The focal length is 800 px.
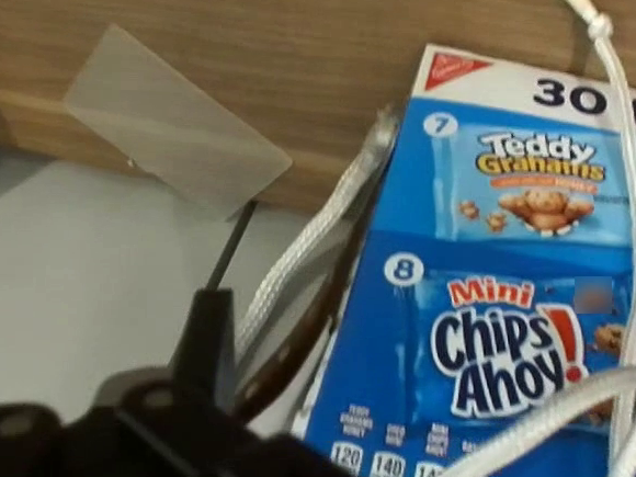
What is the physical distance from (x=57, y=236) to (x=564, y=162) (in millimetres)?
349

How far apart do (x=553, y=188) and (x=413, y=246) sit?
0.067 m

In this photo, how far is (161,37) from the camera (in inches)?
17.67

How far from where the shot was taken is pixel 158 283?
1.712 ft

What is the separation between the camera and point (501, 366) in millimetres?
279

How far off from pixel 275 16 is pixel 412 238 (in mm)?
164

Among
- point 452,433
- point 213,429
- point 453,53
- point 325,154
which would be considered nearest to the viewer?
point 213,429

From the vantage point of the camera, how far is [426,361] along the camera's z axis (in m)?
0.280

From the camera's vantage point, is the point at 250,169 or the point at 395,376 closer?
the point at 395,376

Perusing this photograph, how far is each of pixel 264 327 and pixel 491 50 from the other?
0.216 m

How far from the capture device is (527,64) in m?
0.393

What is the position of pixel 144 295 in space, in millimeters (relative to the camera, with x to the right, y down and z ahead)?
(-112, 36, 516)

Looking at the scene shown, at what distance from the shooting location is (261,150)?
493 mm

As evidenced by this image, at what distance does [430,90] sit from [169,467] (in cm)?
29.5

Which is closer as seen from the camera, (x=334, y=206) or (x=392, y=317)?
(x=392, y=317)

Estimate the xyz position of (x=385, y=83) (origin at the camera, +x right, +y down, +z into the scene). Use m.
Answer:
(0.036, -0.083, 0.428)

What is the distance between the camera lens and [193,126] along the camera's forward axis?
1.627ft

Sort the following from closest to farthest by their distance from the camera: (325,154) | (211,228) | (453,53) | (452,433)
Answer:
(452,433) < (453,53) < (325,154) < (211,228)

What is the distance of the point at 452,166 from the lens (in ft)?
1.119

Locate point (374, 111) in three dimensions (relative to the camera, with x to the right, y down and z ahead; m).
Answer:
(0.031, -0.071, 0.444)

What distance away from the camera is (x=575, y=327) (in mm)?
289

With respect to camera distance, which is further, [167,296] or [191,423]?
[167,296]

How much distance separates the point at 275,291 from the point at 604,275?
24.5 centimetres
